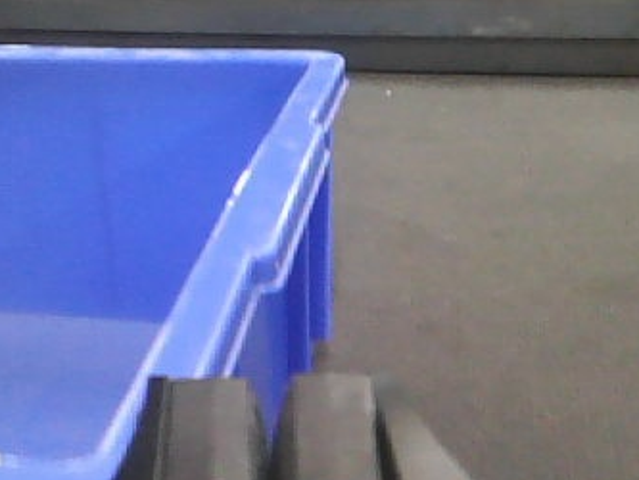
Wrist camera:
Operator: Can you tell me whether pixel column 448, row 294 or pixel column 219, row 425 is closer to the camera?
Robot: Pixel column 219, row 425 sits closer.
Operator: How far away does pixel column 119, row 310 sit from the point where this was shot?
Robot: I'd say 565 mm.
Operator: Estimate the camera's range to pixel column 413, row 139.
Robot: About 875 mm from the camera.
